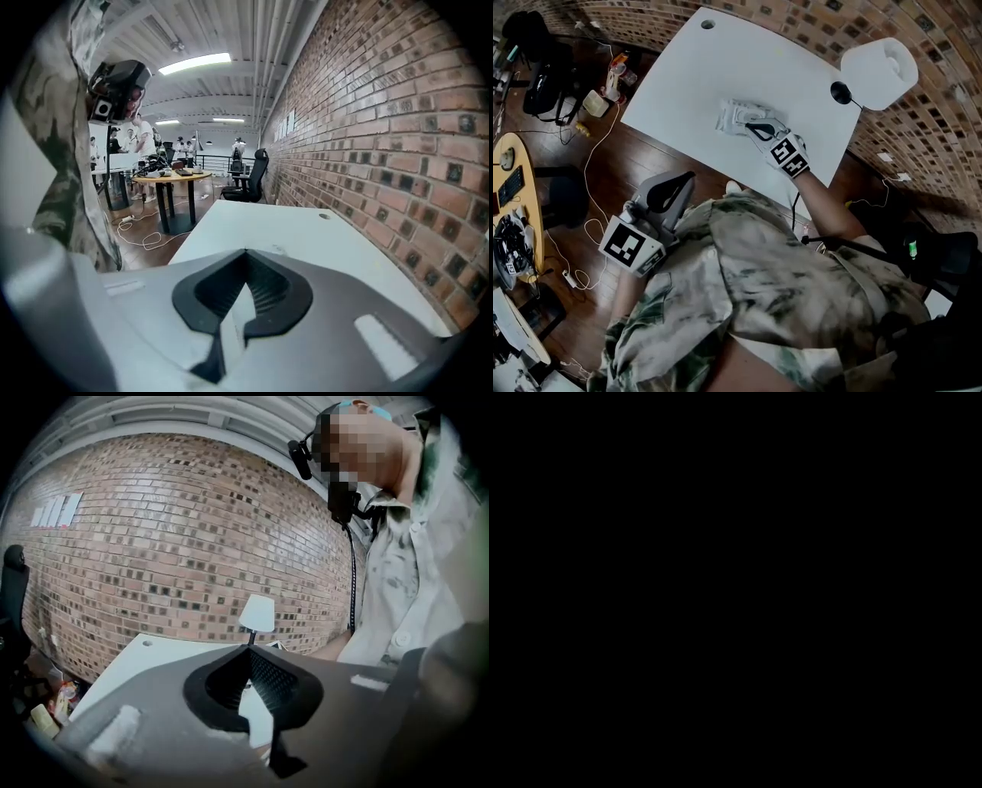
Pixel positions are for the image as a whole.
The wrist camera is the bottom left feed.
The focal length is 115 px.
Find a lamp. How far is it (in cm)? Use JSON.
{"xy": [258, 613], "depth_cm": 60.5}
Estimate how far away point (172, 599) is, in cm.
58.7
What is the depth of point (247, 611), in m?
0.620
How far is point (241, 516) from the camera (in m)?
0.684
